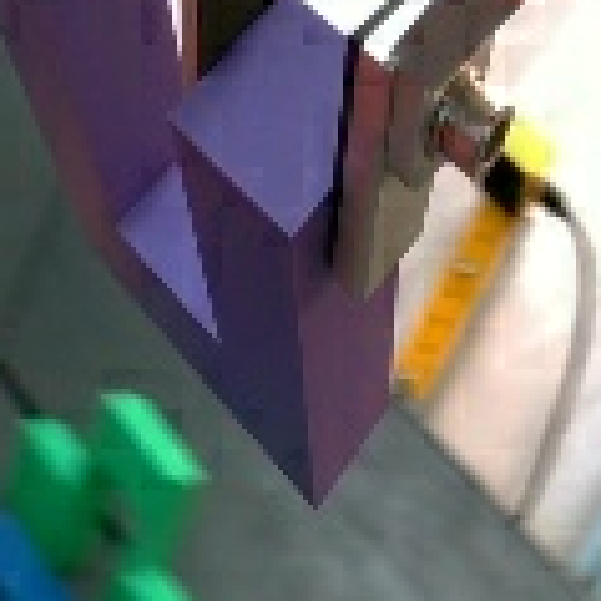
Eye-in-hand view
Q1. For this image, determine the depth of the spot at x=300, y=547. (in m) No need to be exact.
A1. 0.54 meters.

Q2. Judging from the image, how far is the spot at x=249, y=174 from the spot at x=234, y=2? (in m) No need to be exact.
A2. 0.03 meters.

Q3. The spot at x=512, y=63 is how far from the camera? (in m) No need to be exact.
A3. 0.66 meters.

